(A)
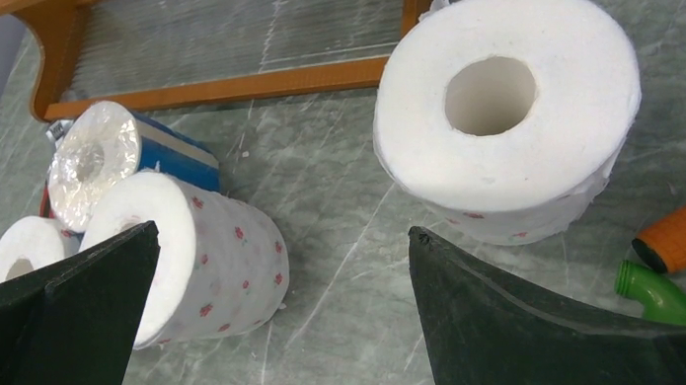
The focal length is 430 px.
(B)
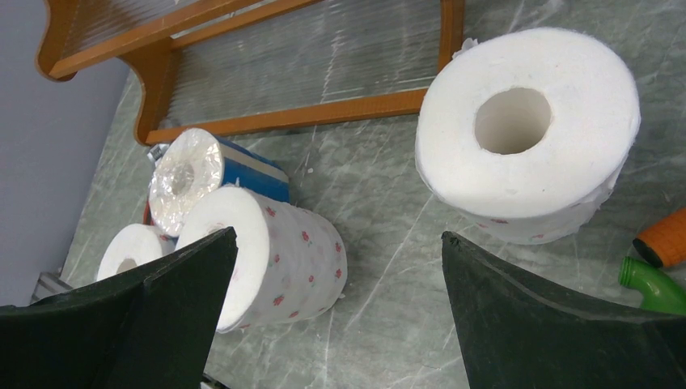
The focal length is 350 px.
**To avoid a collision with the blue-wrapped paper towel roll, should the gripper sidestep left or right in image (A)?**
Right.

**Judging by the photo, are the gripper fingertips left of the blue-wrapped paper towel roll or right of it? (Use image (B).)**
Right.

